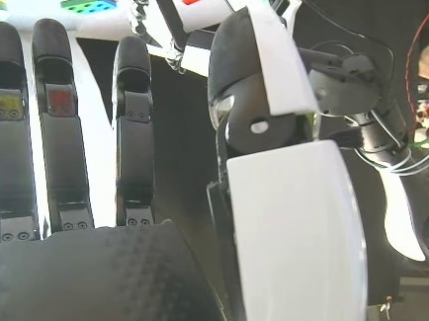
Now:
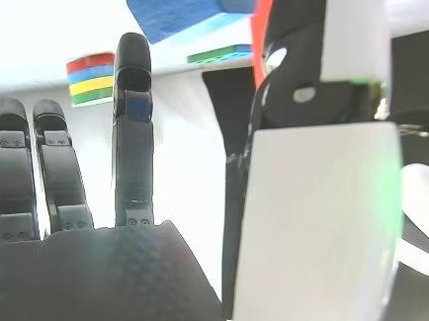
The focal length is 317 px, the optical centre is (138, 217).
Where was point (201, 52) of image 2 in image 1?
[72, 0]
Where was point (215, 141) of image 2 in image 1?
[93, 91]
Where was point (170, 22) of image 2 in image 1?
out of view
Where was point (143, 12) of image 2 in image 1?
out of view
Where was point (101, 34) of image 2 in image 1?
out of view
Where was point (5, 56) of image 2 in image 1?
out of view
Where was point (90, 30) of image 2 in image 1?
out of view
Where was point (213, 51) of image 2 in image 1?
out of view
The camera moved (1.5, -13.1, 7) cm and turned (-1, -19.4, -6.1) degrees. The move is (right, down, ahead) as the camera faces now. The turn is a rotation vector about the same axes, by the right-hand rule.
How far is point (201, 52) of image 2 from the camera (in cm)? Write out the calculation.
In image 1: (72, 0)
Lens distortion: too large to triangulate
Depth ≈ 38.5 cm
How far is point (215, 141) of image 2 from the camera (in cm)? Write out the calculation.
In image 1: (93, 91)
Lens distortion: small
Corrected for the turn = (93, 91) rotated by (1, 19.4, 6.1) degrees = (216, 84)
Parallax in y = 84 - 141 = -57 px
Pixels from centre = 84 - 217 = -133 px
Depth = (focal length · move down - pixels from centre · move ahead) / parallax = (317 · (-13.1) - (-133) · 7) / (-57) = (-4152.7 - (-931)) / (-57) = -3221.7 / (-57) = 56.5 cm
